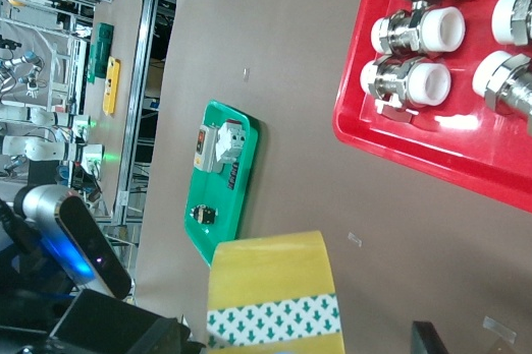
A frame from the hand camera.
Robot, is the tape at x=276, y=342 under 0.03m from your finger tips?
yep
